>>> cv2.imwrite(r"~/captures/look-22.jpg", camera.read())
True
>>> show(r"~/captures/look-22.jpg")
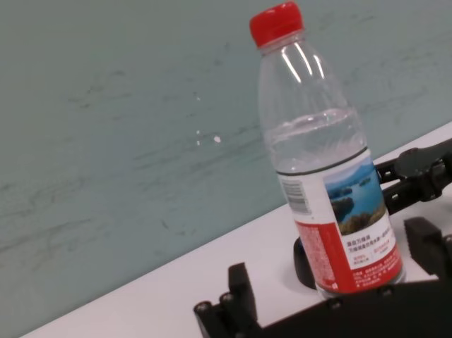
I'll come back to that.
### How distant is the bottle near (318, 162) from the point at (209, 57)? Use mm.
328 mm.

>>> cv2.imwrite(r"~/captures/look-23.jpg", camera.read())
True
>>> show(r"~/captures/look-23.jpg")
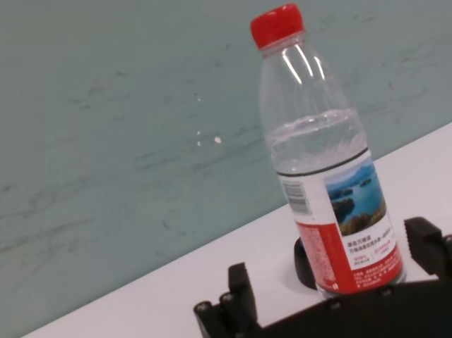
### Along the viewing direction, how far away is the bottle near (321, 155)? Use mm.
262 mm.

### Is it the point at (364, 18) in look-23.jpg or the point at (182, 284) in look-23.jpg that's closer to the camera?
The point at (182, 284) in look-23.jpg.

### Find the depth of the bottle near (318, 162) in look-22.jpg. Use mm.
262 mm.

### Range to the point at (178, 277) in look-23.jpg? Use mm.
498 mm.

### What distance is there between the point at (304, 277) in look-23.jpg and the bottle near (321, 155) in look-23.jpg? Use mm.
156 mm.

